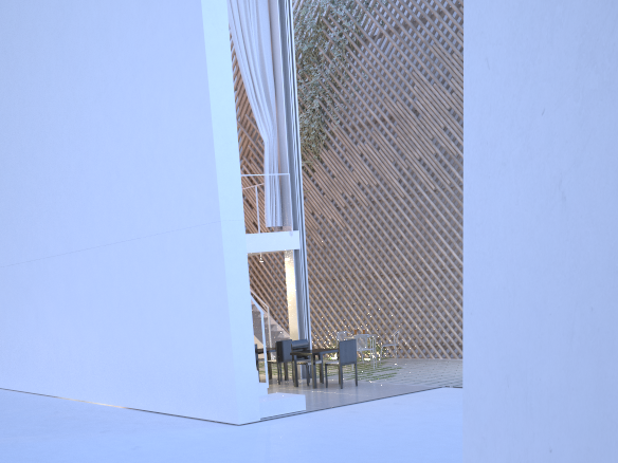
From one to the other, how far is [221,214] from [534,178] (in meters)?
4.82

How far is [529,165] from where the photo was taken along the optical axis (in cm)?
181

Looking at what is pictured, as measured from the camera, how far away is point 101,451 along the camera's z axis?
5.79 meters

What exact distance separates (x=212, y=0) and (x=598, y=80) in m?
5.15

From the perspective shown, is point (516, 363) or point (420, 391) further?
point (420, 391)

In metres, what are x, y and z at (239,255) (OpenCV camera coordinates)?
(-0.48, 0.15, 6.57)

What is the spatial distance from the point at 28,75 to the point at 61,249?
1.49m

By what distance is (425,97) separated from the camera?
10.3 meters

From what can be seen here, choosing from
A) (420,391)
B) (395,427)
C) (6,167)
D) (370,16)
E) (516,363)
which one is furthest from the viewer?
(370,16)

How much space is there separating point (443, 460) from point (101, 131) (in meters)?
4.48

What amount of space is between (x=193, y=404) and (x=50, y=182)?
2.99 m

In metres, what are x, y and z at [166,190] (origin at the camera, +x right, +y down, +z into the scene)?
(-1.05, -0.29, 7.11)

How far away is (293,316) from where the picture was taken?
9185 mm

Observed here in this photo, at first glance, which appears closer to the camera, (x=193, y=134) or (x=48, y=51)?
(x=193, y=134)

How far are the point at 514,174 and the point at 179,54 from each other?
5.25 m

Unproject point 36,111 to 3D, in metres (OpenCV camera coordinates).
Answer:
(-2.50, -1.04, 9.02)

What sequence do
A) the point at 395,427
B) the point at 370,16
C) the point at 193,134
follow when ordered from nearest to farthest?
the point at 395,427 < the point at 193,134 < the point at 370,16

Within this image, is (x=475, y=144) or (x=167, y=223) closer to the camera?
(x=475, y=144)

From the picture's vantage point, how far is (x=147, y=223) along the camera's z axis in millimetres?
7394

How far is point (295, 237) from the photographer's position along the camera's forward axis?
9187mm

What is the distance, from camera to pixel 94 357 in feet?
27.9

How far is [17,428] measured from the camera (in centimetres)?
727

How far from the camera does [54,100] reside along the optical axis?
8.65 meters
